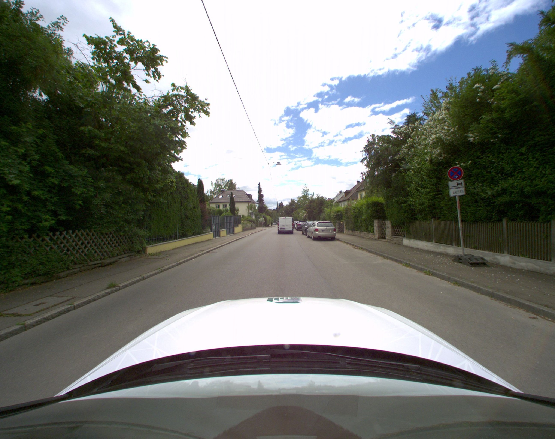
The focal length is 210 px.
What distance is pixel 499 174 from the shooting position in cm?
556

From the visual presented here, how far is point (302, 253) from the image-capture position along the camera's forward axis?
9.64 m

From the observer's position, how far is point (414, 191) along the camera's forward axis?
29.1 ft

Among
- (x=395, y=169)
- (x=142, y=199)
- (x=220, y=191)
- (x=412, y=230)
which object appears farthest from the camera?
(x=220, y=191)

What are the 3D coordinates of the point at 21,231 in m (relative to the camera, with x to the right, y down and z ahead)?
(-6.14, 0.31, 4.91)

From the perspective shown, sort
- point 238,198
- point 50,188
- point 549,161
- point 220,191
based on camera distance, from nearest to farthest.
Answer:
point 549,161
point 50,188
point 238,198
point 220,191

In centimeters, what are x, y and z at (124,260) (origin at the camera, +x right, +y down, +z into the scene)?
(-578, 155, 767)

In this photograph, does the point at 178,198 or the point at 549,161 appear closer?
the point at 549,161

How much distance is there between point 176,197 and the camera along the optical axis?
462 inches

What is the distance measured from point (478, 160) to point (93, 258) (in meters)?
11.8

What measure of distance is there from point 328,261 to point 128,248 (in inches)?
300

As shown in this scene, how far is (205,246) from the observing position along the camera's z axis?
12636 mm

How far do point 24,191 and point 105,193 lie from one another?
1.95 m

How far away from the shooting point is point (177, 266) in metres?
7.51

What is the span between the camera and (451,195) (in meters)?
6.34

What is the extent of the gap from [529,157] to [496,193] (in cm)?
109

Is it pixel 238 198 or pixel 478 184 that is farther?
pixel 238 198

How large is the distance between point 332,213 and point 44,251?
874 inches

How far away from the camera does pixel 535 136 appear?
4.72m

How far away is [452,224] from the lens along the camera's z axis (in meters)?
7.40

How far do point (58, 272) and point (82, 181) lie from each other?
241cm

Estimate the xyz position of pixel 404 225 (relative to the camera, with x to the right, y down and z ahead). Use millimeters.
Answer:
(6097, 363, 10297)

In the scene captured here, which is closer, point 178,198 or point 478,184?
point 478,184
